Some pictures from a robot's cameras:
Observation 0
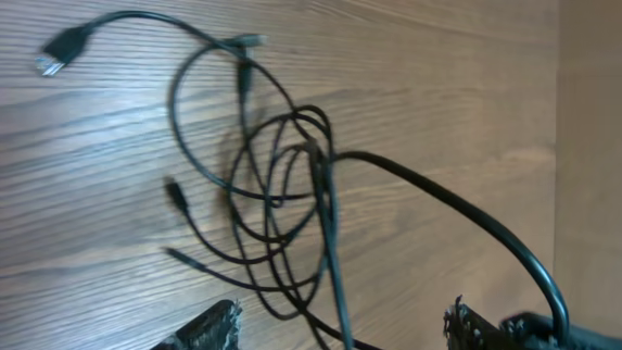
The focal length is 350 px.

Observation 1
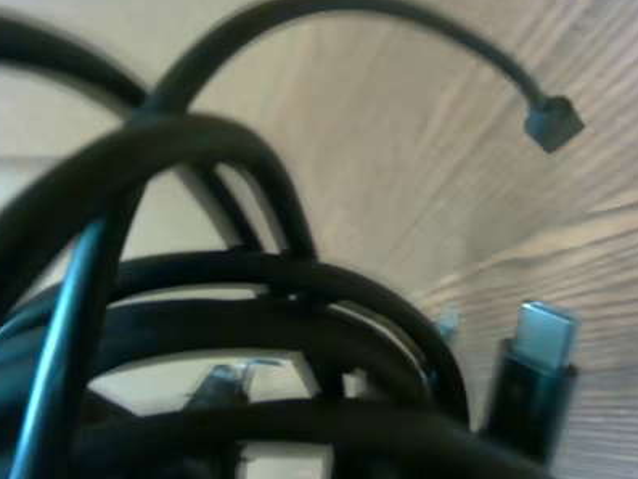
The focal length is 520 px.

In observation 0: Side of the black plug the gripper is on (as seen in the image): right
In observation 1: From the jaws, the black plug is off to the right as seen in the photo.
